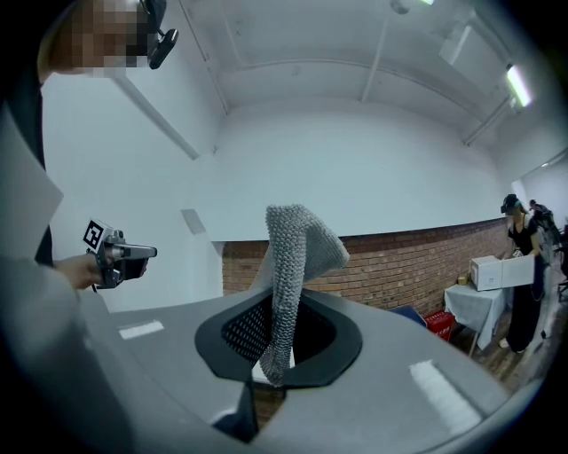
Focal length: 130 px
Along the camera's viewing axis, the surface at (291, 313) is 7.2 cm out.
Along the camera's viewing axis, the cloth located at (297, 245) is 7.4 cm out.
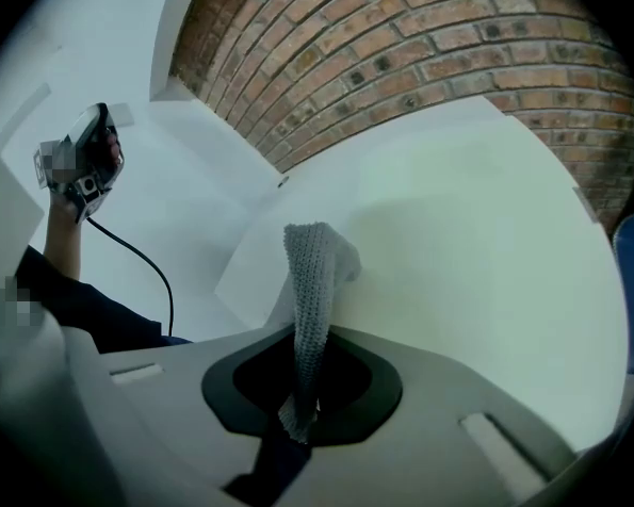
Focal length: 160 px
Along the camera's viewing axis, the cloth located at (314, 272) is 8.3 cm out.
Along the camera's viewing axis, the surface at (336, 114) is 40.1 cm out.
